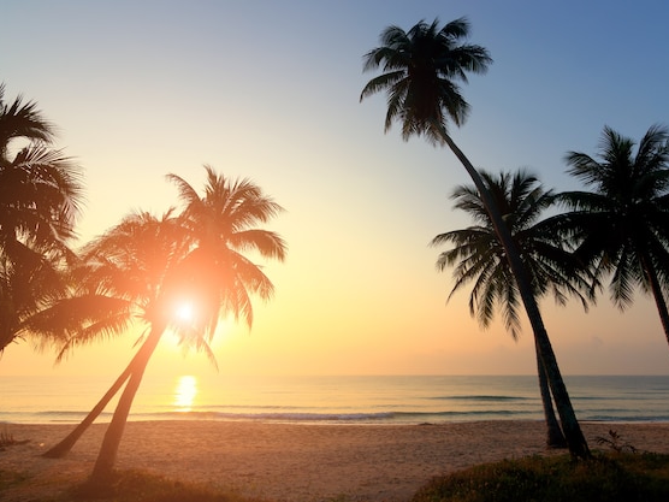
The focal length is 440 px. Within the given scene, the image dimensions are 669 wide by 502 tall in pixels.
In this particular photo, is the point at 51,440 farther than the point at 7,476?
Yes

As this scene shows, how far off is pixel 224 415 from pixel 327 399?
32.6 meters

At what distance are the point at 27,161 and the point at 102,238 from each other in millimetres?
5786

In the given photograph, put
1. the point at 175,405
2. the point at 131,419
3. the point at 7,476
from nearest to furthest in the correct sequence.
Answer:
the point at 7,476 → the point at 131,419 → the point at 175,405

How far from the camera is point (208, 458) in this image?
17.6m

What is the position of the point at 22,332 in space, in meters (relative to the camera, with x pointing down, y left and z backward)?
(3.14, 11.99, -17.29)

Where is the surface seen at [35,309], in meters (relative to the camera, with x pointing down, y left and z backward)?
(2.19, 11.10, -16.70)

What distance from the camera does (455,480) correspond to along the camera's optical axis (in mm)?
10487

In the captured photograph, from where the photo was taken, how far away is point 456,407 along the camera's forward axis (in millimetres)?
58702

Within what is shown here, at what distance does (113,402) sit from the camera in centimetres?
7167

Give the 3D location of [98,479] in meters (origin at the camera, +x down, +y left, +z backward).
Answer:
(5.77, 5.96, -11.29)

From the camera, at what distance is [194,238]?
615 inches

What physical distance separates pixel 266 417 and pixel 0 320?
3306 centimetres

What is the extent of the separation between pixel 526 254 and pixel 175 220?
47.6 ft

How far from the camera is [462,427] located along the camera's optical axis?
26427 mm

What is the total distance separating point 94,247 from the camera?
1534cm

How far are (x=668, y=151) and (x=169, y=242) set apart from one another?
2060 cm

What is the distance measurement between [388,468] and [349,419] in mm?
29109

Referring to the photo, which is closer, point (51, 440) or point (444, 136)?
point (444, 136)

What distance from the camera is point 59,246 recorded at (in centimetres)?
1082

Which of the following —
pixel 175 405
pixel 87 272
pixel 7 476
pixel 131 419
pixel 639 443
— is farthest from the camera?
pixel 175 405

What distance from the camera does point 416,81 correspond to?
54.5 ft

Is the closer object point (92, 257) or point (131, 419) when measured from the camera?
point (92, 257)
